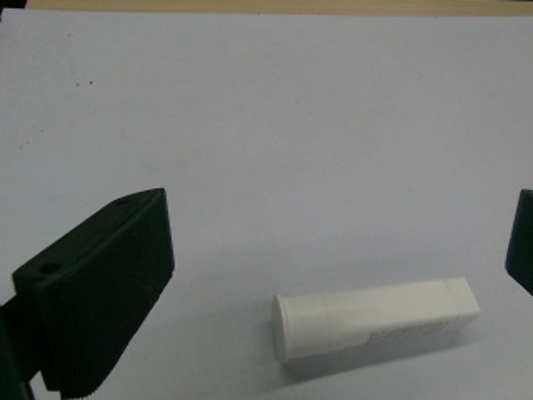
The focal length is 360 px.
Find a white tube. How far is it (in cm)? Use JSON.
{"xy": [325, 322], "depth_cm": 14.2}
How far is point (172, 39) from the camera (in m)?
0.295
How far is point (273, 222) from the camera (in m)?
0.198
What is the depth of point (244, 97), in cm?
26.2
